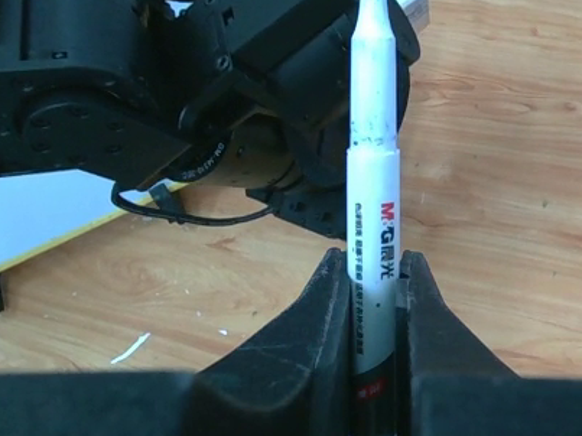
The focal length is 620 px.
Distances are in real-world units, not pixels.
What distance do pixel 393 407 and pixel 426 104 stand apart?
48.3 cm

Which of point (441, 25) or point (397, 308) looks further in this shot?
point (441, 25)

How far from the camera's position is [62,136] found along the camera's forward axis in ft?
0.773

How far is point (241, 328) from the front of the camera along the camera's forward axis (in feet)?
1.540

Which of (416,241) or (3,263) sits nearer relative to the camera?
(416,241)

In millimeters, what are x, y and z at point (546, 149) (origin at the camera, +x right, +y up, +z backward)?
(197, 52, -450)

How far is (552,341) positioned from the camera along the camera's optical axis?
39.3cm

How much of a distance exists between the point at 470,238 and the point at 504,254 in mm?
28

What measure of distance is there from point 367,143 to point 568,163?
38.4 cm

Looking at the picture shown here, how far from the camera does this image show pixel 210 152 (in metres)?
0.274

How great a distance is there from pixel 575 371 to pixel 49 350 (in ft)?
1.262

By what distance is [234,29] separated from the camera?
0.240m

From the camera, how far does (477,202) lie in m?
0.450

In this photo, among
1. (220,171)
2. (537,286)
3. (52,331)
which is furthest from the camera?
(52,331)

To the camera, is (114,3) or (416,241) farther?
(416,241)

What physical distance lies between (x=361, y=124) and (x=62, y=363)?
450 millimetres

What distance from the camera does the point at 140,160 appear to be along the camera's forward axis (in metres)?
0.253

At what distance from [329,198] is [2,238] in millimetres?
282

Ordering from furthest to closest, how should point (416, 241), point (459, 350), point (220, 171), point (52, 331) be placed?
point (52, 331), point (416, 241), point (220, 171), point (459, 350)

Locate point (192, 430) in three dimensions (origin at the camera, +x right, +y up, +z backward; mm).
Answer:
(-5, -12, -37)

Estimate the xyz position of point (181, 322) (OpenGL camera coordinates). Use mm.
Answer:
(-78, -77, -488)

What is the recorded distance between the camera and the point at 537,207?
43.4 centimetres

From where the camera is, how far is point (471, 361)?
0.081m
